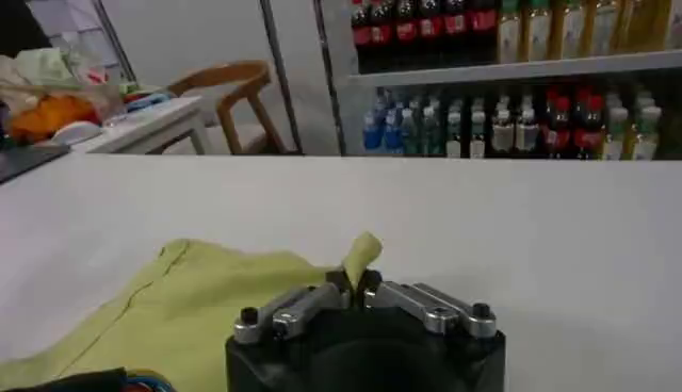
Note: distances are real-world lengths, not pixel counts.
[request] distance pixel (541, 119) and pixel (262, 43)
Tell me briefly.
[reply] About 146.7 cm.
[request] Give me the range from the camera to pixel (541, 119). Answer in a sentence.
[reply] It's about 108.0 cm away.
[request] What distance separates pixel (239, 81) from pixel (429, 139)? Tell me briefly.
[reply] Somewhere around 109.5 cm.
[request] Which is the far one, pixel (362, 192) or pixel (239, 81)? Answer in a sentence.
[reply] My answer is pixel (239, 81).
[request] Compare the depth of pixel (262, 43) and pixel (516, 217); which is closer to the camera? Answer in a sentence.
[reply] That's pixel (516, 217).
